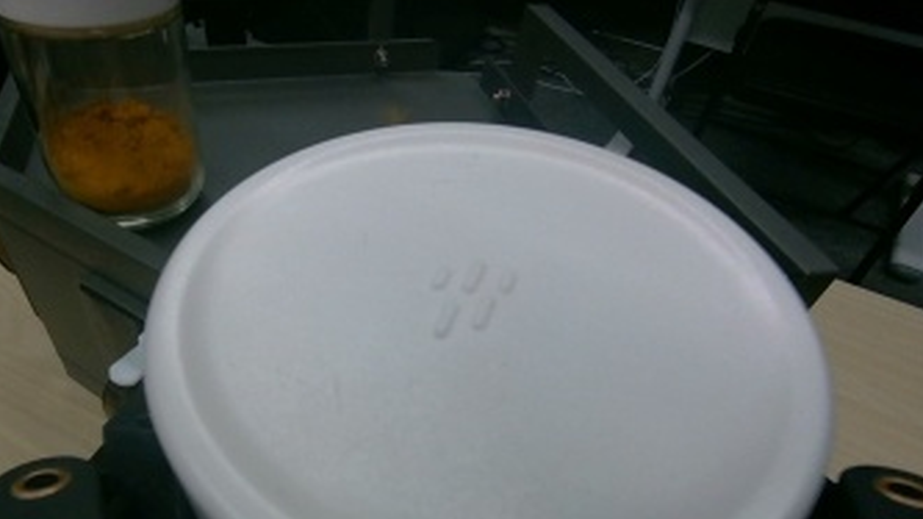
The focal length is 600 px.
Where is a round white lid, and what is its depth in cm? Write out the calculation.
Position in the image: (486, 392)
Endpoints: (148, 388), (830, 388)
Apparent size = 830 - 148 = 682 px
True size ≈ 8.0 cm
Depth = focal length × true size / apparent size = 600 × 8.0 / 682 = 7.0 cm
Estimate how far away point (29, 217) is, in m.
0.227
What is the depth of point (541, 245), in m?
0.086
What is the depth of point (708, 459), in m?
0.066
